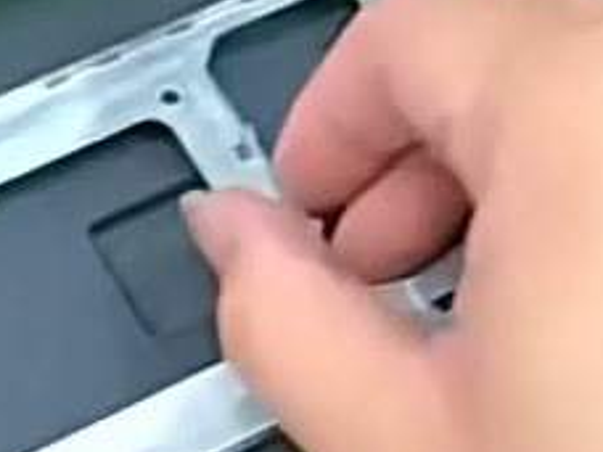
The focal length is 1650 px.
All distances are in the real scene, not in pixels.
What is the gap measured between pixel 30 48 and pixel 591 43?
0.115 metres

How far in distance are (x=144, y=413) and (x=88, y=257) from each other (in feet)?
0.110

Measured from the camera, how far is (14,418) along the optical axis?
9.71 inches

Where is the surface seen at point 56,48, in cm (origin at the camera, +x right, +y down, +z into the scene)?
(-4.2, -3.0, 28.1)

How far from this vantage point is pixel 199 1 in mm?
288

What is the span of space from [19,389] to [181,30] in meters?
0.071

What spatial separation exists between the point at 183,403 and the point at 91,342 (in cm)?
2.0

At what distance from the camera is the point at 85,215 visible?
0.271m

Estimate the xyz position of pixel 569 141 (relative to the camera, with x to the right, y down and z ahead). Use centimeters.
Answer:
(3.1, -1.0, 19.1)

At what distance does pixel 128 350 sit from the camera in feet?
0.838

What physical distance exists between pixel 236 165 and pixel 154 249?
0.063 ft

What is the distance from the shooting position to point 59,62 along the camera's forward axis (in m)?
0.280

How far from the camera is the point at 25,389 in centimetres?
25.0

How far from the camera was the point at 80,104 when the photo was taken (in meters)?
0.275

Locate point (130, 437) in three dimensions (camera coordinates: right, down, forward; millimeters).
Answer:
(-25, 31, 243)

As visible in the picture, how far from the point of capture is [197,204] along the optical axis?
0.838 feet

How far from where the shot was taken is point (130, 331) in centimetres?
25.9
